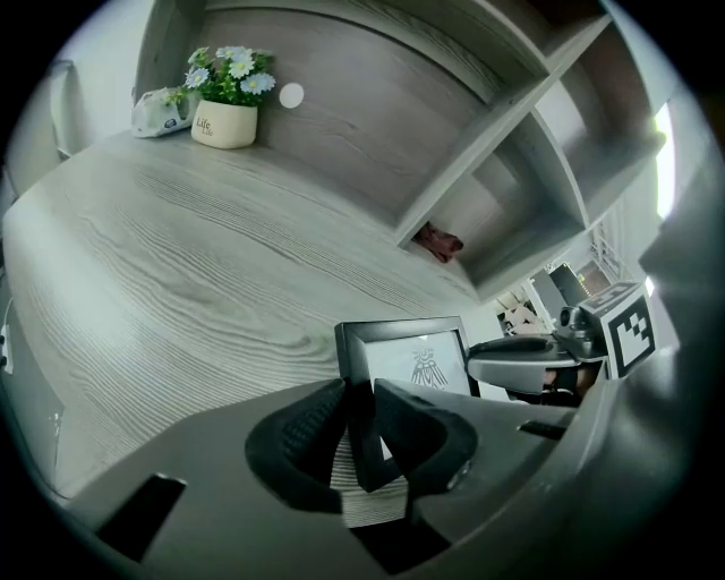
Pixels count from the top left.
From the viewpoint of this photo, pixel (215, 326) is 9 cm away.
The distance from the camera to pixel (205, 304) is 10 cm.
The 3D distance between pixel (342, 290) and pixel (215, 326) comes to 11 cm.
